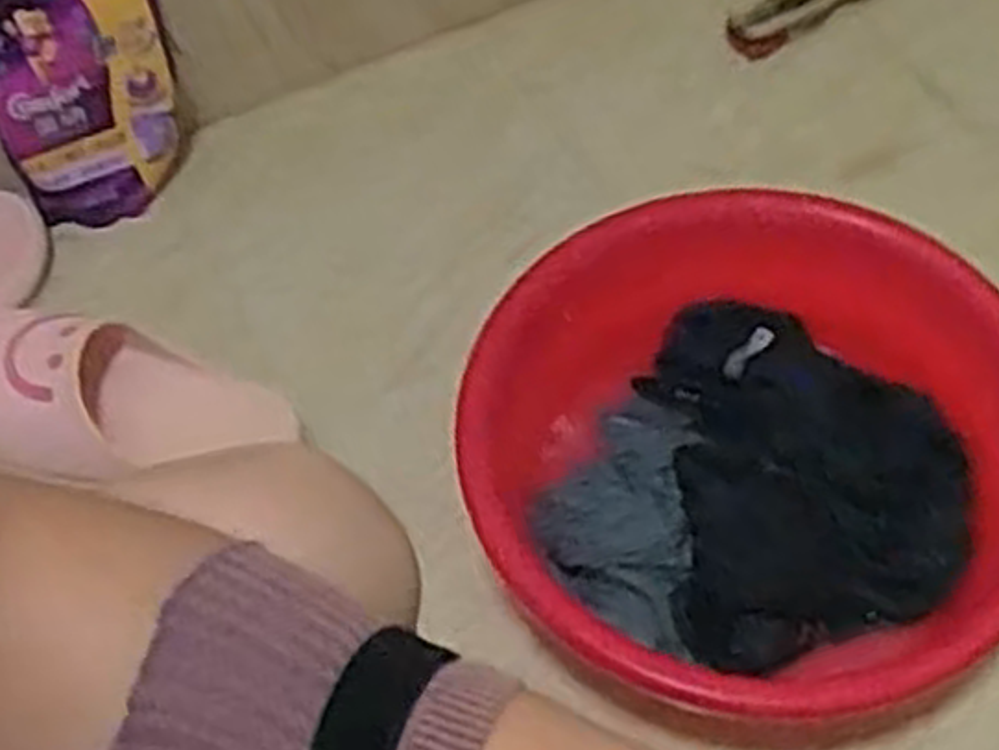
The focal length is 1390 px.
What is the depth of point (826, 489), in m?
0.91
